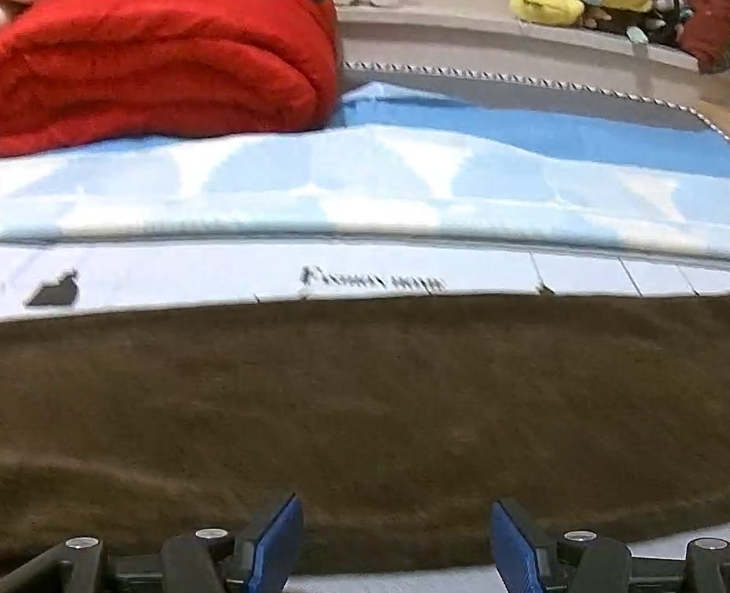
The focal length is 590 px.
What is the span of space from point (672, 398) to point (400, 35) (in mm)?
1069

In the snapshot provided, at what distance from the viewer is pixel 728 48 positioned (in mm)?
1069

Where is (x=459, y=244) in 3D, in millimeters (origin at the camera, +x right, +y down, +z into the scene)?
(92, -51, 572)

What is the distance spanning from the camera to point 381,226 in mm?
586

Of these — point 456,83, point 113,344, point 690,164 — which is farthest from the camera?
point 456,83

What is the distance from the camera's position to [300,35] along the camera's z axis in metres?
0.790

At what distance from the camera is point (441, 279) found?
515 mm

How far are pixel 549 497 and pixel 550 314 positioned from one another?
0.618ft

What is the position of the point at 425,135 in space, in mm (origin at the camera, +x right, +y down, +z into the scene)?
(79, -218, 772)

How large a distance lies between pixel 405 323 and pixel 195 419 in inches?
6.77

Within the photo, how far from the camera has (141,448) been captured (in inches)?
13.09

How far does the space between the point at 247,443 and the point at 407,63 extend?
3.601ft

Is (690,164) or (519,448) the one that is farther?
(690,164)

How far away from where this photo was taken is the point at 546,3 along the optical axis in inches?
44.18

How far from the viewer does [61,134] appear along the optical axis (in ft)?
2.655

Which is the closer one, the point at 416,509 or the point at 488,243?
the point at 416,509

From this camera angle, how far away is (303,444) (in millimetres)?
340

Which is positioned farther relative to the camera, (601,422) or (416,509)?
(601,422)

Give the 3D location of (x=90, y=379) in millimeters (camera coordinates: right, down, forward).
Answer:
(-198, 55, 388)

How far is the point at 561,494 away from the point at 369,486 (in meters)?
0.109

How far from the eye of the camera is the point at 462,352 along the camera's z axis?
41.6 cm

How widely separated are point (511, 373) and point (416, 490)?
0.416ft

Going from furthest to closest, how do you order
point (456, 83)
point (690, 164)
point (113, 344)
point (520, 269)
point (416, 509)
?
point (456, 83) → point (690, 164) → point (520, 269) → point (113, 344) → point (416, 509)
